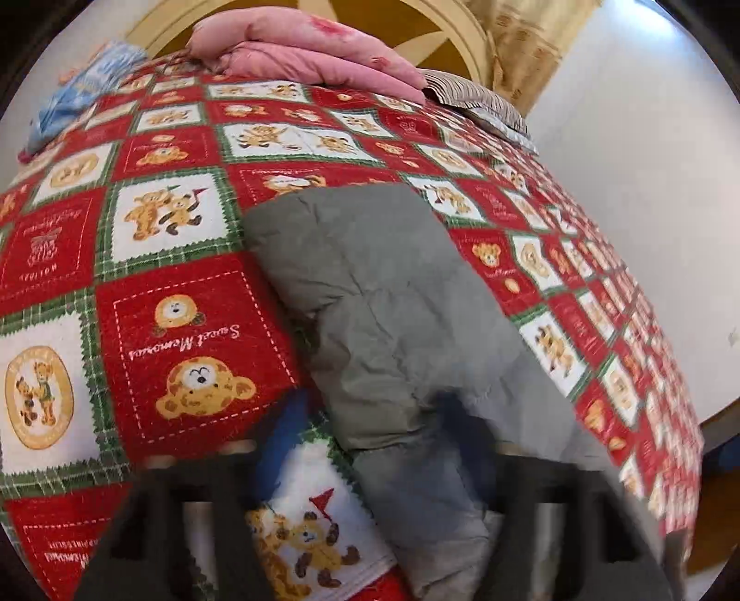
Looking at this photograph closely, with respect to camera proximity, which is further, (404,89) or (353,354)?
(404,89)

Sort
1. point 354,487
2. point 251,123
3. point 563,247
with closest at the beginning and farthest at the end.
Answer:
1. point 354,487
2. point 251,123
3. point 563,247

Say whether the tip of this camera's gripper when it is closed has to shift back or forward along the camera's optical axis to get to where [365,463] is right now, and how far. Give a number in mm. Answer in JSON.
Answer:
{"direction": "back", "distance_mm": 32}

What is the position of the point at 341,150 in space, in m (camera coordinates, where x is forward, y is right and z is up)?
(0.249, -0.032, 0.169)

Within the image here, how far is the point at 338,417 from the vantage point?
0.10 meters

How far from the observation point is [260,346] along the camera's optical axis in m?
0.12

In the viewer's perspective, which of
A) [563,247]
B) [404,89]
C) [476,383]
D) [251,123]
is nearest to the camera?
[476,383]

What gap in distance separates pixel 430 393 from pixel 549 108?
7.277ft

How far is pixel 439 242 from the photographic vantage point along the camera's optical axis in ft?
0.53

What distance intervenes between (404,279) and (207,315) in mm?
94

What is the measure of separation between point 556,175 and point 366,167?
6.849ft

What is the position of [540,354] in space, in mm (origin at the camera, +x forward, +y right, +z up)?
(207, 140, -31)

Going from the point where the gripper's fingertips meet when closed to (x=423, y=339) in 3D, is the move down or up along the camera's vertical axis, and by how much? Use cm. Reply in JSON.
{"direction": "up", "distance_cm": 2.6}

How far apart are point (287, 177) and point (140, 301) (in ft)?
0.45

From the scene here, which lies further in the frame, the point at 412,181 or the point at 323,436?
the point at 412,181

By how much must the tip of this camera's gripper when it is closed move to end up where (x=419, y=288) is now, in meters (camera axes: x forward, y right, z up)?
(0.005, 0.023, 0.049)

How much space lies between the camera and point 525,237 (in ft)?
1.02

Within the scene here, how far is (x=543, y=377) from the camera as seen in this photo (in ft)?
0.51

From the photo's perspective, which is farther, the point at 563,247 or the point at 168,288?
the point at 563,247

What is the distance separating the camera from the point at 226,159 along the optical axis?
0.17 m

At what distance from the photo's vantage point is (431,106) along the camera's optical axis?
2.111 ft

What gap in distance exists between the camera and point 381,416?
104mm

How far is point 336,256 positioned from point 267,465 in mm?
91

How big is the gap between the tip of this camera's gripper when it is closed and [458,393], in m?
0.04

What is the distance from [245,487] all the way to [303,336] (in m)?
0.08

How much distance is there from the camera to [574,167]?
4.686 ft

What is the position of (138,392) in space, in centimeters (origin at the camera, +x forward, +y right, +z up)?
(8.2, -9.4, -3.0)
